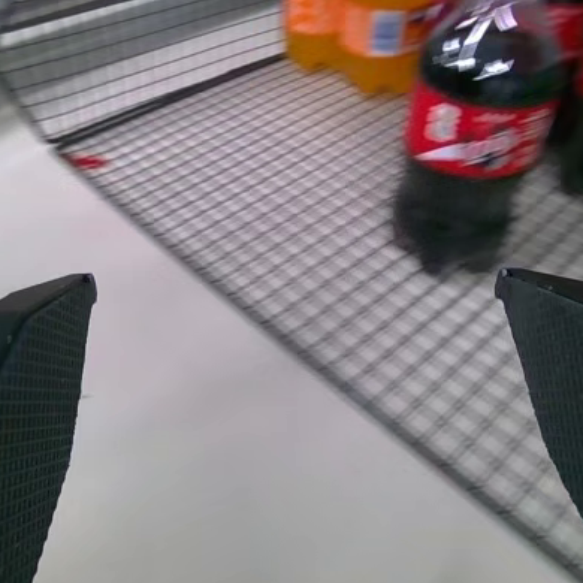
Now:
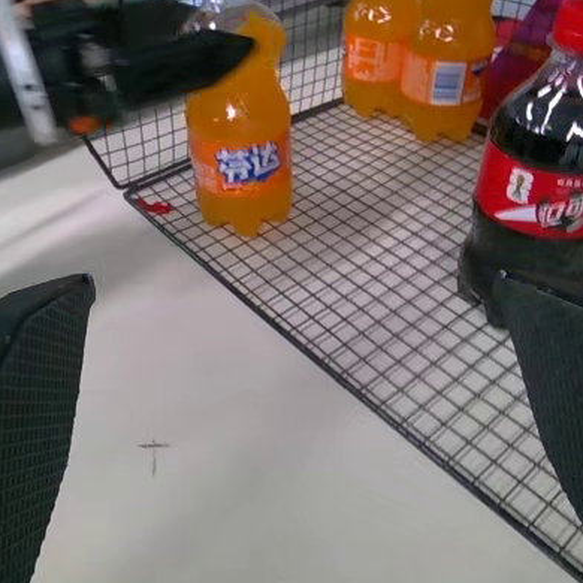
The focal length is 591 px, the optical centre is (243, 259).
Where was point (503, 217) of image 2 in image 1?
[428, 157]
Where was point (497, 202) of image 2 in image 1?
[423, 142]
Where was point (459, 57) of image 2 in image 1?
[397, 5]
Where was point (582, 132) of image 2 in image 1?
[507, 66]
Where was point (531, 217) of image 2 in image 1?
[455, 155]
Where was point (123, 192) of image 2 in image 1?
[53, 145]
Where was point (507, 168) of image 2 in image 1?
[432, 105]
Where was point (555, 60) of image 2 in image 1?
out of view
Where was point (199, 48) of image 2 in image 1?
moved
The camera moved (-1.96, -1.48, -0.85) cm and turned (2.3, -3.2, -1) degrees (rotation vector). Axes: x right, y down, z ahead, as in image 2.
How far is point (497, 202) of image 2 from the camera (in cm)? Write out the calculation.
In image 1: (423, 142)
Lens distortion: small
With the camera's turn undone = (423, 142) rotated by (-2.3, 3.2, 1) degrees = (460, 168)
Shift in x = 460 − 497 = -37 px
Pixels from centre = 460 − 243 = 217 px
Depth = (focal length × move right − pixels from centre × move ahead) ÷ shift = (591 × (-1.96) − 217 × (-0.85)) ÷ (-37) = (-1158.36 − (-184.45)) ÷ (-37) = -973.91 ÷ (-37) = 26.3 cm
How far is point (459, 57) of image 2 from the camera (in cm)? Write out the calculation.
In image 1: (397, 5)
Lens distortion: small
With the camera's turn undone = (397, 5) rotated by (-2.3, 3.2, 1) degrees = (434, 32)
Shift in x = 434 − 459 = -25 px
Pixels from centre = 434 − 243 = 191 px
Depth = (focal length × move right − pixels from centre × move ahead) ÷ shift = (591 × (-1.96) − 191 × (-0.85)) ÷ (-25) = (-1158.36 − (-162.35)) ÷ (-25) = -996.01 ÷ (-25) = 39.8 cm
